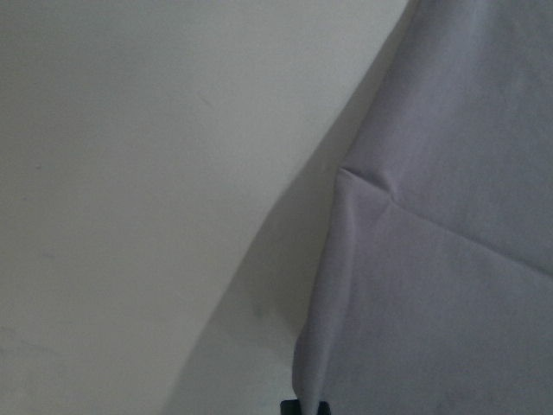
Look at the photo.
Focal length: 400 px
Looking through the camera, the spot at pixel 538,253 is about 215 millimetres away.
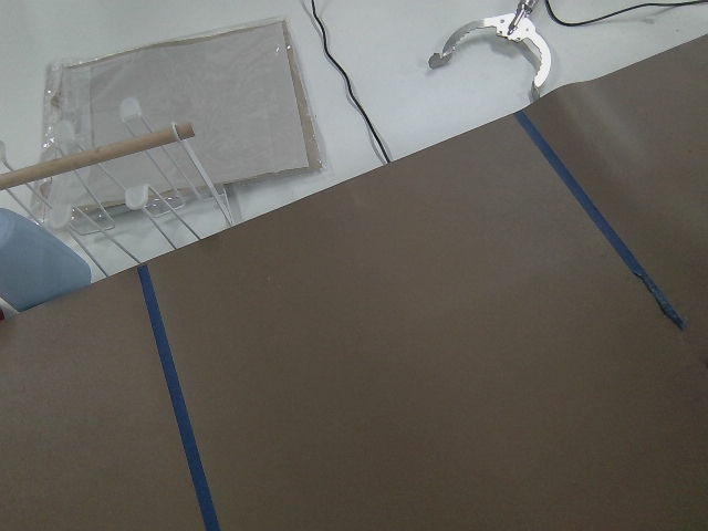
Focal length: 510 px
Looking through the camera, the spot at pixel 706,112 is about 510 millimetres away.
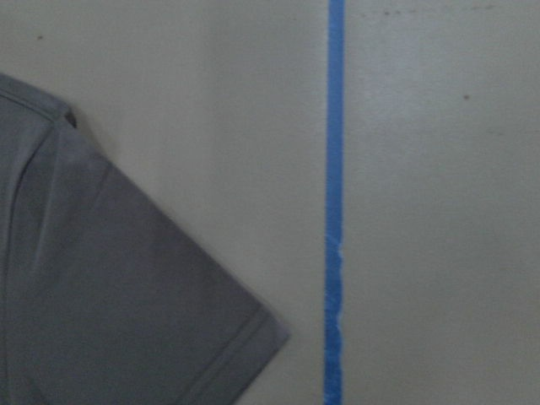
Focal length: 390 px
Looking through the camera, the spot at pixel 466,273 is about 212 millimetres away.
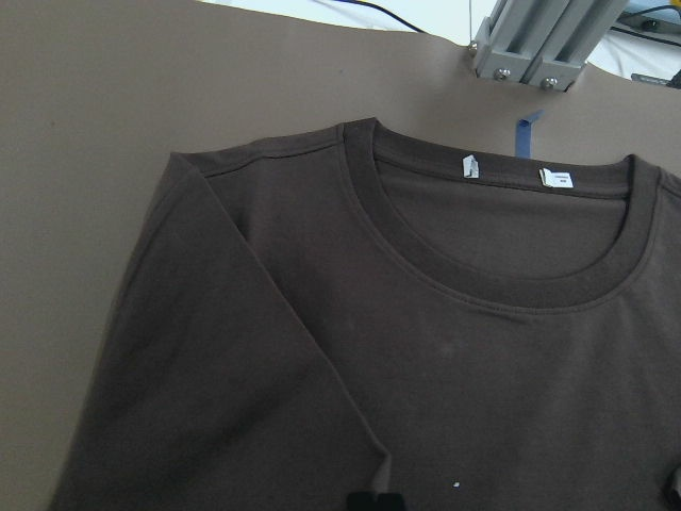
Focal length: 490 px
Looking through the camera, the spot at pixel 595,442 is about 244 millimetres away.
